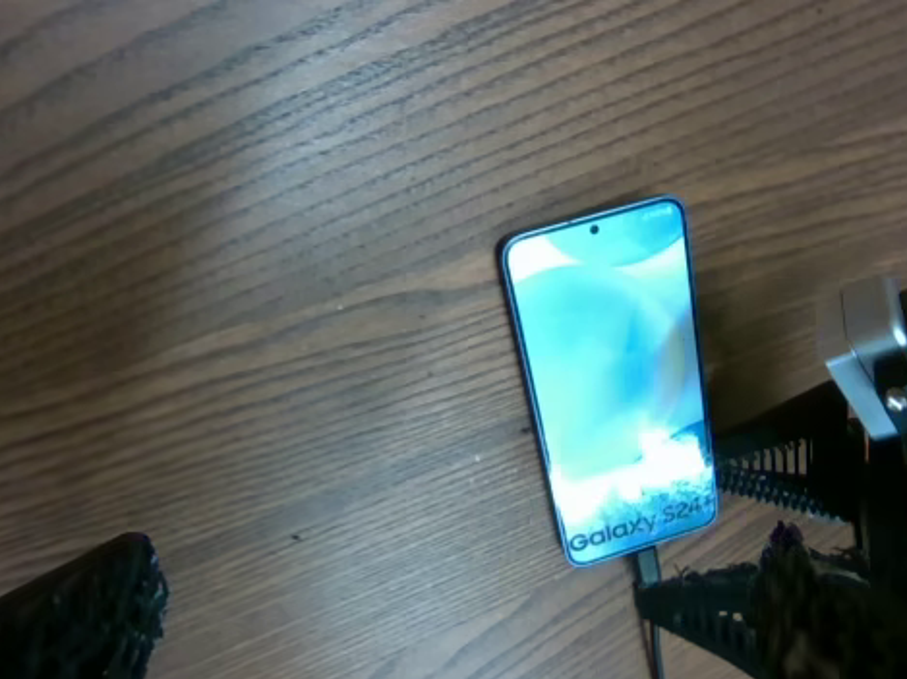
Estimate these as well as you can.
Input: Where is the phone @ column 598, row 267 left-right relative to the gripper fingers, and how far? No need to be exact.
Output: 5 cm to the right
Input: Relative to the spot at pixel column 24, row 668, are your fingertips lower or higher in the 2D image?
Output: Higher
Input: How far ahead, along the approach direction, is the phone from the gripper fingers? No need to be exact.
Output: Roughly 17 cm
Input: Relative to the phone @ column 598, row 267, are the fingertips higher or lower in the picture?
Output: Lower
